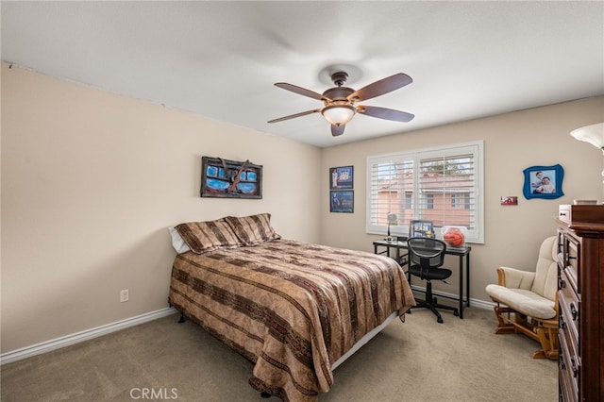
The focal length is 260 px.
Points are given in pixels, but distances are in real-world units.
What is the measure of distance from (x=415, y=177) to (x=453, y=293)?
170 cm

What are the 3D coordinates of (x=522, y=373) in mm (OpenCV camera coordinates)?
(1699, 1328, 1996)

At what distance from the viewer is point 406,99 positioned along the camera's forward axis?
2.78 m

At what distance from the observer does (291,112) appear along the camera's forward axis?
3248 mm

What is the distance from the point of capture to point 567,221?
101 cm

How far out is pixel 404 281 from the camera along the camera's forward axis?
2.58 meters

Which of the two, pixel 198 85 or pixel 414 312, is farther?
pixel 414 312

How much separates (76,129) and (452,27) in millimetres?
3273

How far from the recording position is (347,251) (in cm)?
293

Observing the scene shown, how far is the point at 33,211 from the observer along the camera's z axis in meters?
2.26

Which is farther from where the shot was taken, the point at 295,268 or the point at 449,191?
the point at 449,191

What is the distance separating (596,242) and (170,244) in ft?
11.2

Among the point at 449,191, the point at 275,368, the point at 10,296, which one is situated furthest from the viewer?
the point at 449,191

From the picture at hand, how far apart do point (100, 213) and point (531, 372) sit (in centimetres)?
405

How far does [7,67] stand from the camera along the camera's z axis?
216cm

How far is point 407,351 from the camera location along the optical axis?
2299 millimetres

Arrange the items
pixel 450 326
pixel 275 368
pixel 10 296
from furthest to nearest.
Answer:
pixel 450 326 > pixel 10 296 > pixel 275 368

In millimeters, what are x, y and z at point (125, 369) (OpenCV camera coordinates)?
(-1399, 1332, 2047)

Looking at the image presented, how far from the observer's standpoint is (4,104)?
2.14 m

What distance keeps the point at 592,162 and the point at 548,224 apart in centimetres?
73

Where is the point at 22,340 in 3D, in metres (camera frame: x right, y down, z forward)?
(-2.37, 1.18, 2.20)

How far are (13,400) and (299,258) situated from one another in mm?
2231
